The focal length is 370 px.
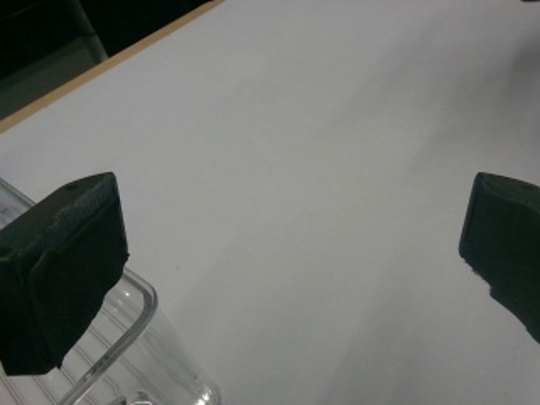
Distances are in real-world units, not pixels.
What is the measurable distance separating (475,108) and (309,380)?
219 millimetres

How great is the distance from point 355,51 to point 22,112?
1.395ft

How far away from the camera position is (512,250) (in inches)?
3.02

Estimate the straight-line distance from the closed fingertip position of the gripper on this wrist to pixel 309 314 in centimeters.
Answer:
7.6

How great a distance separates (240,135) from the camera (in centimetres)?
29.0

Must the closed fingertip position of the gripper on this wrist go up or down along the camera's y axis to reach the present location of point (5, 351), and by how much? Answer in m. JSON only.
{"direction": "down", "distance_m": 0.024}

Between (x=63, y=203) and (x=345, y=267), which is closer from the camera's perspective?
(x=63, y=203)

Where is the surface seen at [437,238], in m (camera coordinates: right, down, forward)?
(0.085, 0.018, 0.186)

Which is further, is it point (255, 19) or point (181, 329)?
point (255, 19)

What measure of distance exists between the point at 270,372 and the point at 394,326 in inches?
2.21

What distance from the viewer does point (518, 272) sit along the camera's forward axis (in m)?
0.075

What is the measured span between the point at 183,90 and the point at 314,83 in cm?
13.7

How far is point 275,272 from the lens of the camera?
18.9cm

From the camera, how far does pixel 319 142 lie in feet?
0.866

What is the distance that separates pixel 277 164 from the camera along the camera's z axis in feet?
0.833

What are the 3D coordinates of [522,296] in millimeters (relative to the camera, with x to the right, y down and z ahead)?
(52, 19, 75)

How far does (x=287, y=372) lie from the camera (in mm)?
152

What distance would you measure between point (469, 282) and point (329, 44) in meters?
0.298

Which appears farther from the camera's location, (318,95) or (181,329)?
(318,95)

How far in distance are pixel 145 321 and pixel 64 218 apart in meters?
0.034

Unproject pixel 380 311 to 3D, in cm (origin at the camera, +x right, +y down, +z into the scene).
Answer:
(4.9, 4.9, 16.4)

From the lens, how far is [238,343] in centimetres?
16.5

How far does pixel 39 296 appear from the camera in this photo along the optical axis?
0.062 meters

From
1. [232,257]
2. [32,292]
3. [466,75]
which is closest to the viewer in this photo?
[32,292]

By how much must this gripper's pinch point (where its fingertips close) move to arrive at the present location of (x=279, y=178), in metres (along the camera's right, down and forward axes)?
(-0.003, -0.018, 0.132)

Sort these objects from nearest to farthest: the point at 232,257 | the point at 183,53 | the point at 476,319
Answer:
1. the point at 476,319
2. the point at 232,257
3. the point at 183,53

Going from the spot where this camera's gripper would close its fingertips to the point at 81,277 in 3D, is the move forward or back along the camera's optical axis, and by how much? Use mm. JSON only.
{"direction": "back", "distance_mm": 37}
